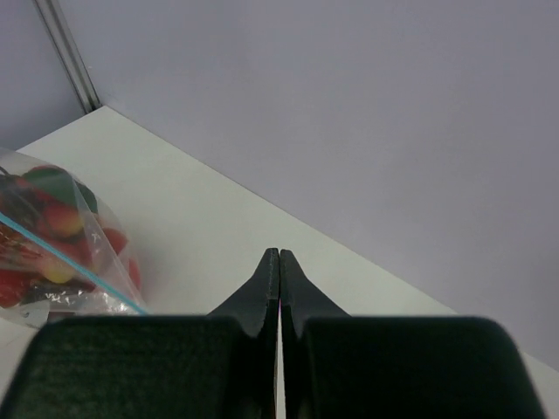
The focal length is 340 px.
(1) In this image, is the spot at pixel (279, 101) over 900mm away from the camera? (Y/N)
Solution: N
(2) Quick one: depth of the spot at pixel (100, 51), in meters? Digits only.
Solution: 0.607
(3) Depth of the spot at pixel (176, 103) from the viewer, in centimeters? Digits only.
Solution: 56.6
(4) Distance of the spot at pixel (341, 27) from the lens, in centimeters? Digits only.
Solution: 31.9
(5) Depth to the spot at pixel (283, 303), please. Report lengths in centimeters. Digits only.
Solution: 8.7
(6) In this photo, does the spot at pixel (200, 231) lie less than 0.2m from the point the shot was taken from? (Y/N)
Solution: N
